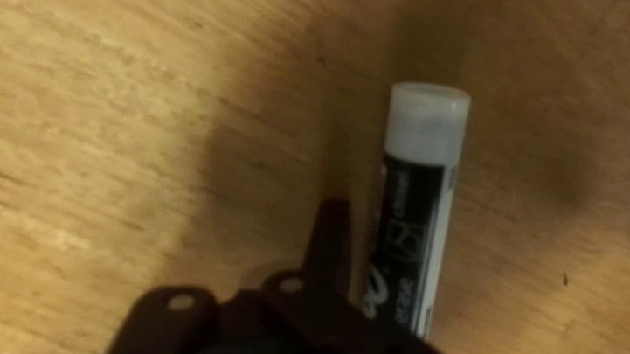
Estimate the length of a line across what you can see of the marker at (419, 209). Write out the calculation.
True size ≈ 1.6 cm
Opposite edges: (380, 202), (449, 215)
Size in pixels = √((449 - 380)² + (215 - 202)²) = 70 px
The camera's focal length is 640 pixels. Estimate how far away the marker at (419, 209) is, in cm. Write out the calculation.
Depth = focal length × true size / size in pixels = 640 × 1.6 / 70 = 14.6 cm
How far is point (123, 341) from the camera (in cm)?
10.1
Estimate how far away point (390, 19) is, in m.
0.146
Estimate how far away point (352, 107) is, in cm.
15.0
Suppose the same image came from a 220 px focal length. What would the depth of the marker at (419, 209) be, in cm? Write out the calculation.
Depth = focal length × true size / size in pixels = 220 × 1.6 / 70 = 5.0 cm
